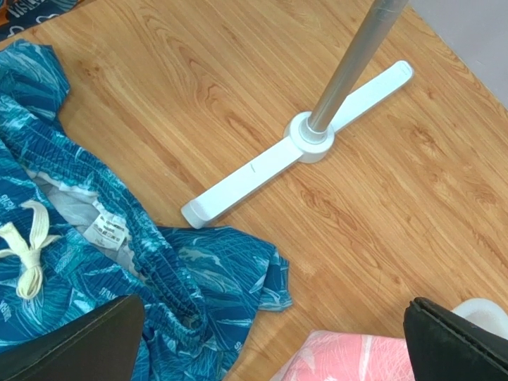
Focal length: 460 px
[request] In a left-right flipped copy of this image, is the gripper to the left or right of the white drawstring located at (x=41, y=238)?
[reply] left
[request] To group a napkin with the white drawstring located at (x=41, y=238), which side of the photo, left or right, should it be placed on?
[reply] left
